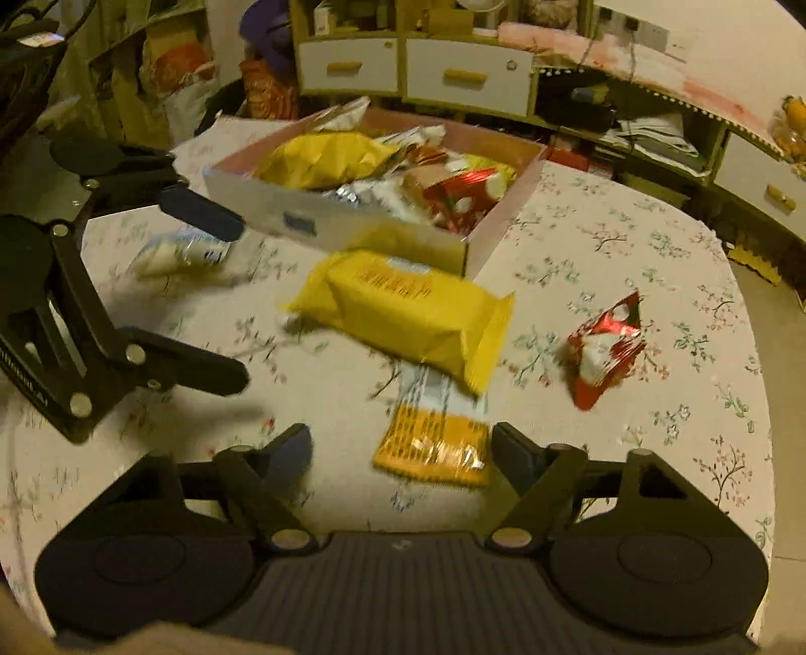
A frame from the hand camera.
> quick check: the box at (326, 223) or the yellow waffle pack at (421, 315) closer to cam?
the yellow waffle pack
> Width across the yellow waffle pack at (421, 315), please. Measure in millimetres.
50 mm
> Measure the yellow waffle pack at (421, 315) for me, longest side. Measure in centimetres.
10.4 cm
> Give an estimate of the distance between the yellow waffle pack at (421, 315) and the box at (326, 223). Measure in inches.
4.4 in
